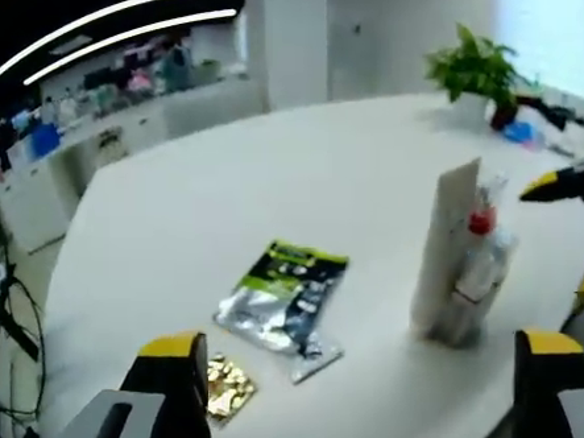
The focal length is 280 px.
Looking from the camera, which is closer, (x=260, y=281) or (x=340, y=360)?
(x=340, y=360)

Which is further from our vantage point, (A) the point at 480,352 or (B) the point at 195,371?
(A) the point at 480,352

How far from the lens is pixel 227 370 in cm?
25.2

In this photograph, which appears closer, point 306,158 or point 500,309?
point 500,309

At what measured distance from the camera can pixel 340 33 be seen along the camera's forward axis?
2.855 meters

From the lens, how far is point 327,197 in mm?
506

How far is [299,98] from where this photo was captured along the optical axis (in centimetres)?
275.7

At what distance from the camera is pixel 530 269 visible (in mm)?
279

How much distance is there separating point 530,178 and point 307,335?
62.9cm

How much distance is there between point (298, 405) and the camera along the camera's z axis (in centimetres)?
21.4

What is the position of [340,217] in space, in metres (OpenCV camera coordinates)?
(0.079, -0.003, 0.447)

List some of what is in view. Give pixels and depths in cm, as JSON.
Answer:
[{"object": "group", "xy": [462, 253], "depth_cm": 18.6}, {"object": "potted plant", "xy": [476, 69], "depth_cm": 72.4}, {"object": "small gold sachet", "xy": [226, 385], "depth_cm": 23.7}]

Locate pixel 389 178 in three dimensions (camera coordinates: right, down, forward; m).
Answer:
(0.196, -0.082, 0.537)

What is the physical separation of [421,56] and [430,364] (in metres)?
2.798

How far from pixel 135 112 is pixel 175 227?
2161 mm

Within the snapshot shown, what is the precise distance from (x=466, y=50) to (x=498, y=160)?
49.9 cm

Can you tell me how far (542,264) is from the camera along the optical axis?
279 mm

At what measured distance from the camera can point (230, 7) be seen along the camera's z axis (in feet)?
13.084
